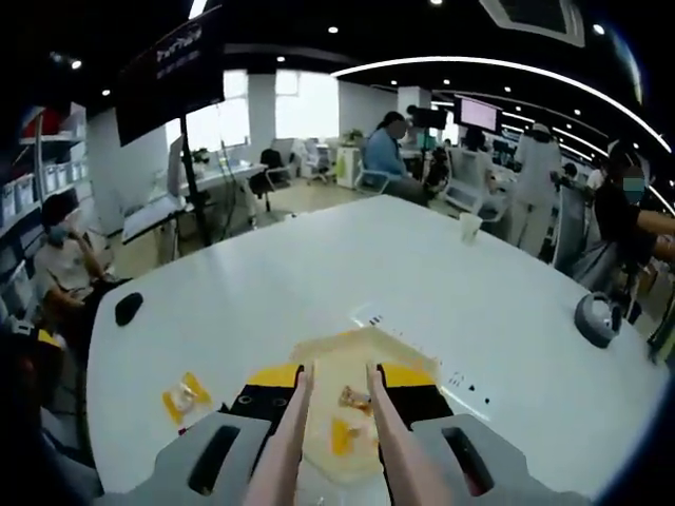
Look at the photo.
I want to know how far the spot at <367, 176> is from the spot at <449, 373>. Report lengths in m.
About 2.111m.
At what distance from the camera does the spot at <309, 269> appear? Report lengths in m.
About 0.491m.
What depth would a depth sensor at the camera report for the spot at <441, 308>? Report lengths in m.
About 0.387m.
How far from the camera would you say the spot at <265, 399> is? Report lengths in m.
About 0.070m.
